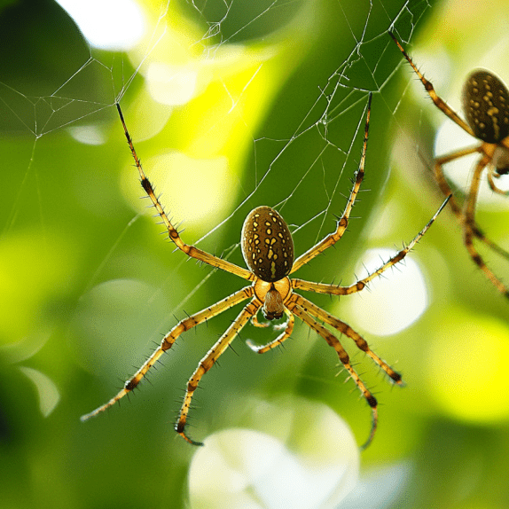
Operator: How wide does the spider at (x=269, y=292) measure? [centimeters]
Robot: 5.8
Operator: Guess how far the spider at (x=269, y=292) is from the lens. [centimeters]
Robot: 8.7
